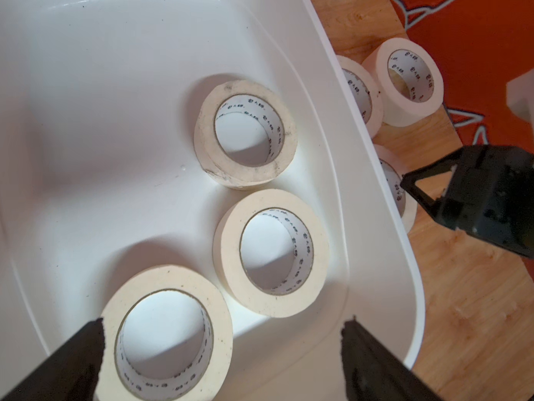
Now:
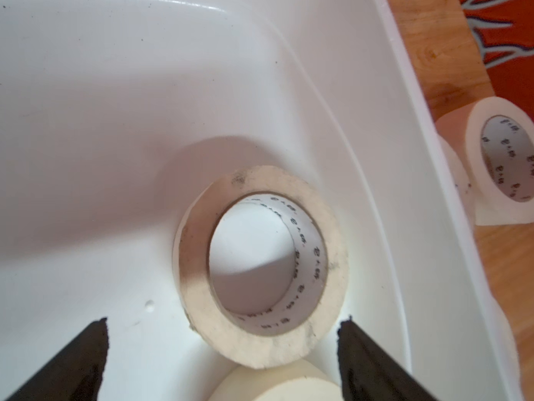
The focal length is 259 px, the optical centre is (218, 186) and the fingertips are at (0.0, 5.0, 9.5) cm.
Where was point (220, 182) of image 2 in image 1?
[217, 89]
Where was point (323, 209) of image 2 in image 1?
[280, 103]
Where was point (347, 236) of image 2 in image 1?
[295, 119]
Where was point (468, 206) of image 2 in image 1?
[379, 104]
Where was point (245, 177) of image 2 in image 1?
[231, 86]
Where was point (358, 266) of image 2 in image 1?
[303, 136]
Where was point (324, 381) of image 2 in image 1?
[286, 191]
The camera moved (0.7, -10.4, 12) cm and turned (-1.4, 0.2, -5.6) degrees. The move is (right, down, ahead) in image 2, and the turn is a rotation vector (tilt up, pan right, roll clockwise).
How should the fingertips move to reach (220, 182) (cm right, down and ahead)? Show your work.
In image 1: (217, 89)
Lens distortion: small, but non-square pixels can throw off triangulation
Depth ≈ 16.0 cm
Right of the camera = (x - centre x) × depth / focal length = (220 - 218) × 16.0 / 259 = 0.1 cm
Down from the camera = (y - centre y) × depth / focal length = (182 - 186) × 16.0 / 259 = -0.2 cm
Offset = (right, down, depth) - fingertips = (0.1, -0.2, 16.0) - (0.0, 5.0, 9.5) = (0.1, -5.2, 6.5) cm
If I closed now, would that point be between the fingertips? no
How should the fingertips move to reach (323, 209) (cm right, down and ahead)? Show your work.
In image 1: (280, 103)
Lens distortion: small, but non-square pixels can throw off triangulation
Depth ≈ 17.5 cm
Right of the camera ≈ 7.1 cm
Down from the camera ≈ 1.4 cm
Offset = (right, down, depth) - fingertips = (7.1, 1.4, 17.5) - (0.0, 5.0, 9.5) = (7.1, -3.6, 8.0) cm
If I closed now, would that point be between the fingertips? no
